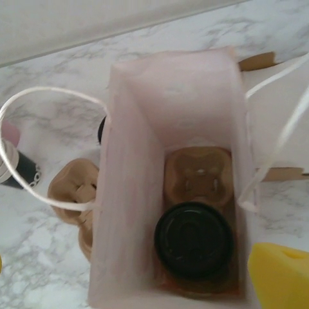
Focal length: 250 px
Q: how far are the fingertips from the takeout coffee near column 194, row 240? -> 20.8 cm
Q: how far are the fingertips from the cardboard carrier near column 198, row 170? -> 37.1 cm
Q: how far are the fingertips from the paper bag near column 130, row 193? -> 17.9 cm
